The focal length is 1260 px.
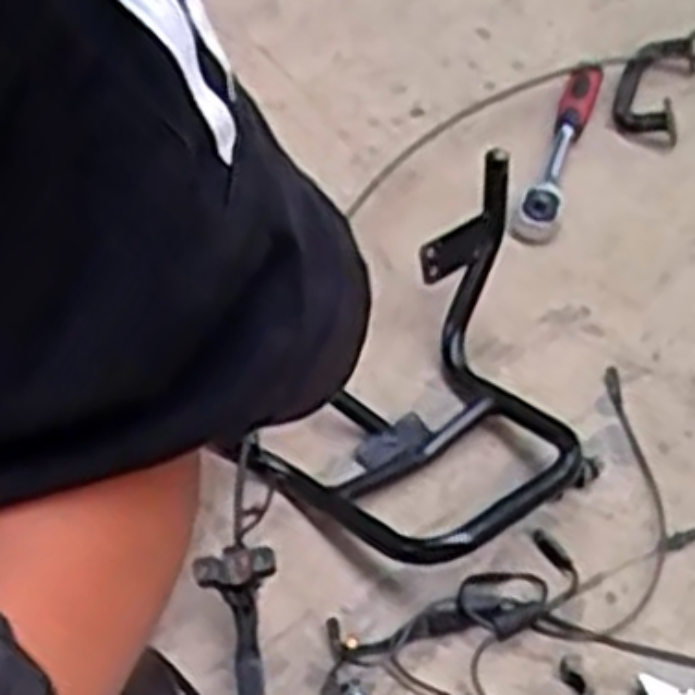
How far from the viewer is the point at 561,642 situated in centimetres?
82.0

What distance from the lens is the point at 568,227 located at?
106.6 cm

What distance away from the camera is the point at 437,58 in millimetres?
1190

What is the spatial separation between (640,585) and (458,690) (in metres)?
0.16

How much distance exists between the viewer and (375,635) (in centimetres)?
83.4

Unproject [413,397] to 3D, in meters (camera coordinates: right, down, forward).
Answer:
(0.051, 0.038, 0.957)

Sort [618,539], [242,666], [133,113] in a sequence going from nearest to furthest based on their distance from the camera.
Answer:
[133,113], [242,666], [618,539]

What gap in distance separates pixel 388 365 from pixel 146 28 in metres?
0.67

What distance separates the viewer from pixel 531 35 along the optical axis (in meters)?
1.21

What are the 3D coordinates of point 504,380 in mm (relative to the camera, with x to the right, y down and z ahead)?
(120, 26, 956)

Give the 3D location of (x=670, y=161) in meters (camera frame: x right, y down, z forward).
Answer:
(0.283, -0.161, 1.113)

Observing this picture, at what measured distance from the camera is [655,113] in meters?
1.10

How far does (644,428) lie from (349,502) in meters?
0.24

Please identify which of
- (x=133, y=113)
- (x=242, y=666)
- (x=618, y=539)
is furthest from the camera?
(x=618, y=539)

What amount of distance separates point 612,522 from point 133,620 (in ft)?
2.00

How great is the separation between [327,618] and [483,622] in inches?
4.14

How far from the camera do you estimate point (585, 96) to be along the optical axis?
112.6cm

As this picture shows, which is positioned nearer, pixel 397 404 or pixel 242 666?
pixel 242 666

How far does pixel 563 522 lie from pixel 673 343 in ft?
0.64

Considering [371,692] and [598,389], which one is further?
[598,389]

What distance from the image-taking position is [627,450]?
0.92 metres

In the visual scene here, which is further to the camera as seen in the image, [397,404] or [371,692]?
[397,404]

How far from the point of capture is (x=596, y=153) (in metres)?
1.11
